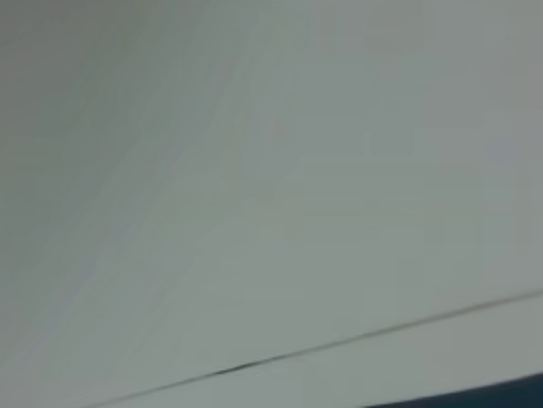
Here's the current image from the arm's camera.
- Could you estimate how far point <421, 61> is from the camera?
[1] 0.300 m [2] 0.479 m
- [2] 0.479 m
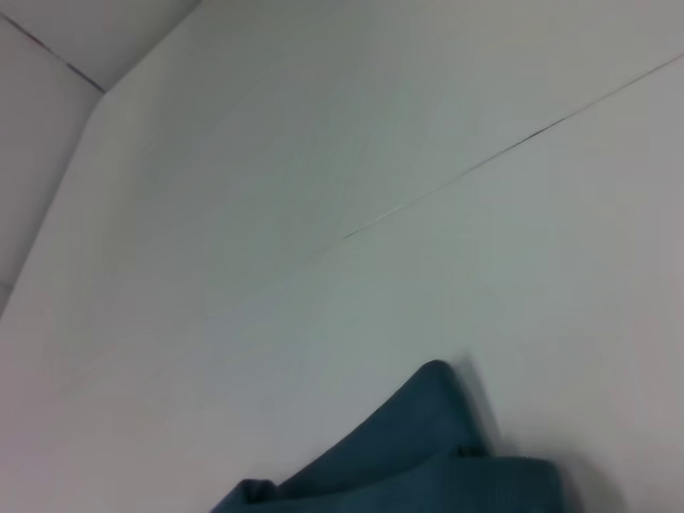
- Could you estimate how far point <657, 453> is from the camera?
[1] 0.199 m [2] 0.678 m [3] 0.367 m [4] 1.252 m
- [1] 0.199 m
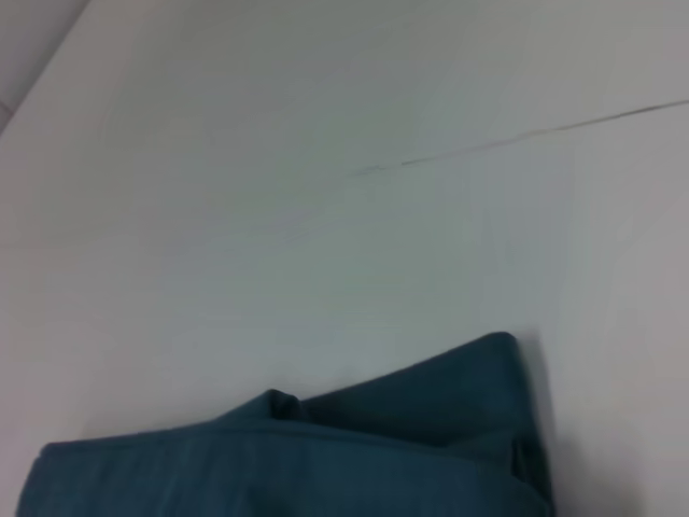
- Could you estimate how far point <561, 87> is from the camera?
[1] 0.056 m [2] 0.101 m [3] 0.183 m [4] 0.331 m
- [4] 0.331 m
